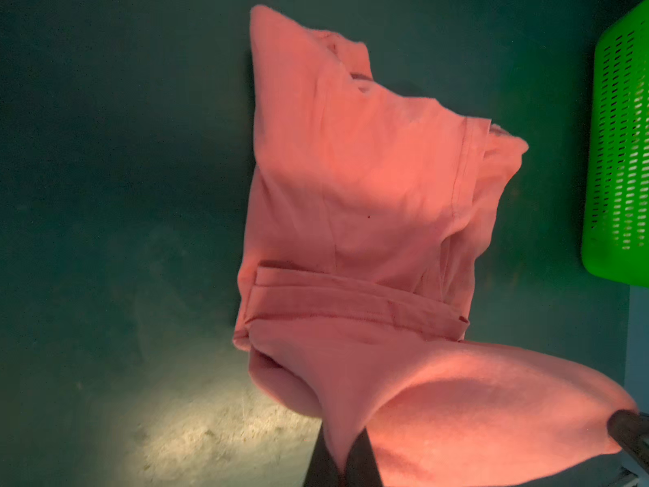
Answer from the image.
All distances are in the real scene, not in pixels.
Q: Could you work out the distance between pixel (213, 395) and pixel (525, 291)? No need to be exact. Answer in a sentence.
A: The estimated distance from pixel (525, 291) to pixel (213, 395) is 14 in.
Q: Estimate the distance between the camera and pixel (525, 291). No need to be exact. Answer in a sentence.
A: Pixel (525, 291) sits 13 in from the camera.
Q: Depth ordering question: pixel (552, 199) in front of pixel (28, 27) relative to the camera?
A: nope
Q: Along the viewing direction, how far away is pixel (213, 395)? No need to be exact. Answer in a sentence.
A: In camera coordinates, pixel (213, 395) has a depth of 8 in.
